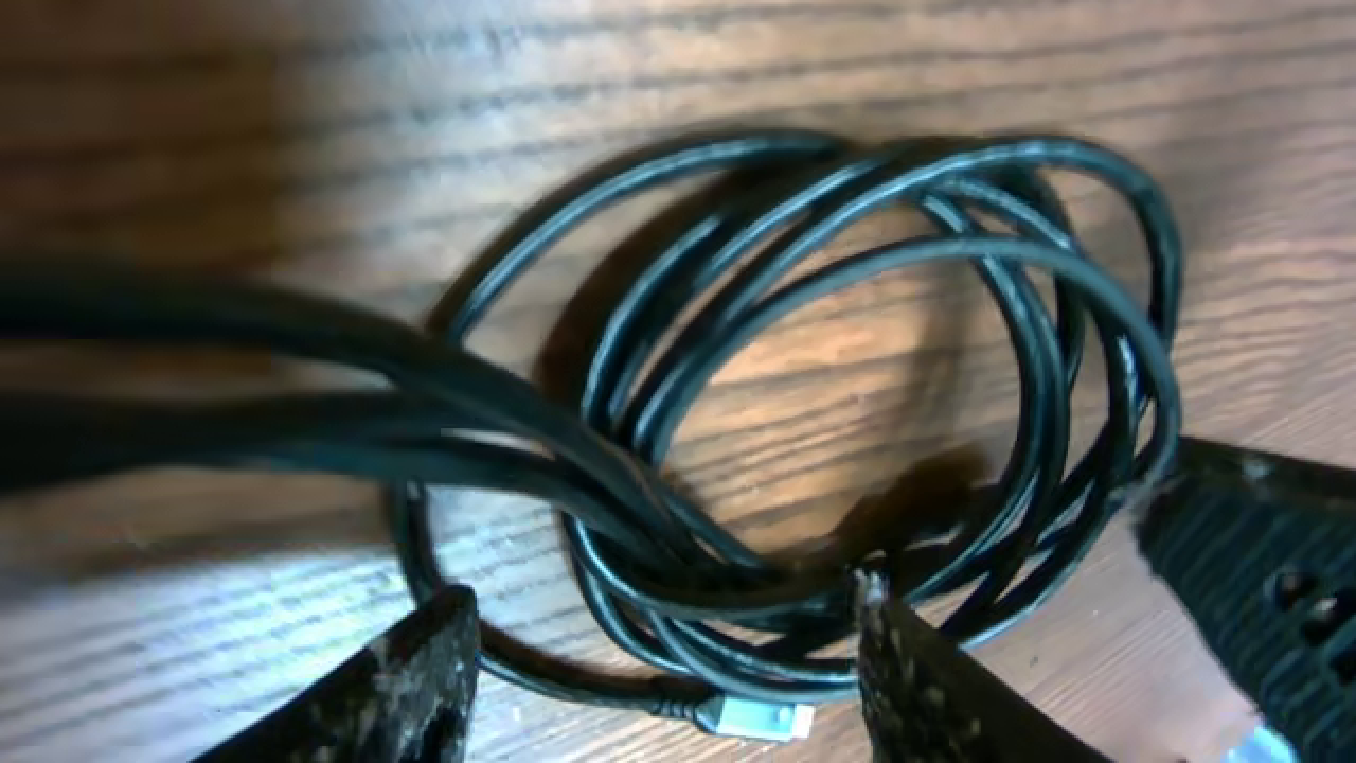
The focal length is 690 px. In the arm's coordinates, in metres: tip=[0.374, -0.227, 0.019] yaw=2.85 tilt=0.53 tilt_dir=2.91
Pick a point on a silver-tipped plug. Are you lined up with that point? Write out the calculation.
Silver-tipped plug: at (757, 723)
Going straight down, the gripper lands at: (620, 559)
Gap right in the picture ~ 0.030 m
Gap up in the picture ~ -0.055 m
Picture right, in the arm's axes = (cos(yaw), sin(yaw)) = (cos(2.85), sin(2.85)) = (-0.958, 0.287)
Picture up, in the arm's axes = (-sin(yaw), cos(yaw)) = (-0.287, -0.958)
Move = gap right * picture right + gap up * picture up = 0.030 * (-0.958, 0.287) + (-0.055) * (-0.287, -0.958) = (-0.013, 0.061) m
Target = tip + move = (0.374, -0.227) + (-0.013, 0.061) = (0.361, -0.166) m
Length of the move = sqrt((-0.013)**2 + 0.061**2) = 0.062 m
Lined up (within 0.02 m)? 0.062 >= 0.02, so no
